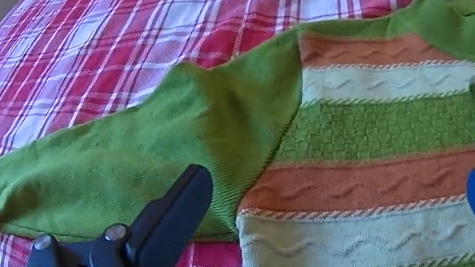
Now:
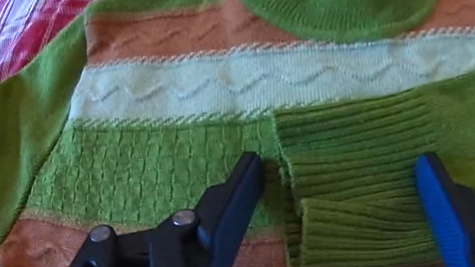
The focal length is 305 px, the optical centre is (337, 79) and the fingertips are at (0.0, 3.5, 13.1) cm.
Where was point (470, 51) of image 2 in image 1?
out of view
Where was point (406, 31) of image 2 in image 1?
out of view
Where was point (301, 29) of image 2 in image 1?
[458, 53]
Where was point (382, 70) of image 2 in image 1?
out of view
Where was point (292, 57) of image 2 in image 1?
[458, 68]
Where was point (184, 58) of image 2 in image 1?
[390, 66]
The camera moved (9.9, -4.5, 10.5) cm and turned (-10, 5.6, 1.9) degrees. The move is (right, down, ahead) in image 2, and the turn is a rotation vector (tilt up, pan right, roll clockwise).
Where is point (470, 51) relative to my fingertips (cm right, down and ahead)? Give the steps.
Same point in image 1: out of view, so can't triangulate
Estimated depth ≈ 15.3 cm
Right of the camera ≈ 7.2 cm
Down from the camera ≈ -1.5 cm
Offset = (right, down, depth) - fingertips = (7.2, -1.5, 15.3) - (0.0, 3.5, 13.1) = (7.2, -5.0, 2.2) cm
Between the fingers? no
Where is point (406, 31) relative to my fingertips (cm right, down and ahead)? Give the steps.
Same point in image 1: out of view, so can't triangulate
Estimated depth ≈ 15.6 cm
Right of the camera ≈ 3.7 cm
Down from the camera ≈ -2.5 cm
Offset = (right, down, depth) - fingertips = (3.7, -2.5, 15.6) - (0.0, 3.5, 13.1) = (3.7, -6.0, 2.5) cm
Between the fingers? no
